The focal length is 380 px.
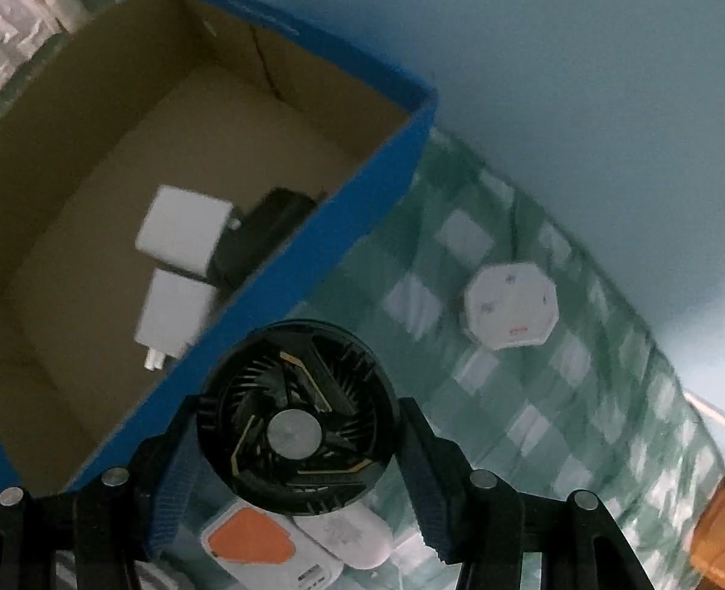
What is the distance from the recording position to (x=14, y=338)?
21.4 centimetres

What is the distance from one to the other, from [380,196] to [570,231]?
0.16 m

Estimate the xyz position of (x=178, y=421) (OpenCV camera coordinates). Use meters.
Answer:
(-0.050, 0.035, 0.091)

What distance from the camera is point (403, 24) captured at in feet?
0.65

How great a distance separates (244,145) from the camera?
0.853 ft

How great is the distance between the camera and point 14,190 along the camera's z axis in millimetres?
192

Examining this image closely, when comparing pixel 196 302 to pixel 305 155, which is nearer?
pixel 196 302

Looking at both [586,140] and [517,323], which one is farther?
[517,323]

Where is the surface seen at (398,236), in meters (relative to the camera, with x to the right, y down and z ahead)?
(0.026, -0.040, 0.259)

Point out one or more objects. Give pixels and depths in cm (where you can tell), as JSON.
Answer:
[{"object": "white octagonal box", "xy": [509, 303], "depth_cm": 23.4}, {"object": "blue cardboard box", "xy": [340, 218]}, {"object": "check cloth", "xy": [558, 404], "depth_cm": 24.7}, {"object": "round black fan", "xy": [296, 435], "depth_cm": 10.3}, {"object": "orange-and-white power bank", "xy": [266, 549], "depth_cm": 19.7}]

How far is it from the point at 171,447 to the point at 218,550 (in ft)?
0.59

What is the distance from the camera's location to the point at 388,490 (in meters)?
0.23

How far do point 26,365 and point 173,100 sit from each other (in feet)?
0.85

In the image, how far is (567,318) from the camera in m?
0.26

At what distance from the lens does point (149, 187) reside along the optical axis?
25.3cm

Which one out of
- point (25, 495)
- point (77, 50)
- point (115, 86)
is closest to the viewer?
point (25, 495)

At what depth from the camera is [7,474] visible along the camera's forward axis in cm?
13.1

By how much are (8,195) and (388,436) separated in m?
0.32
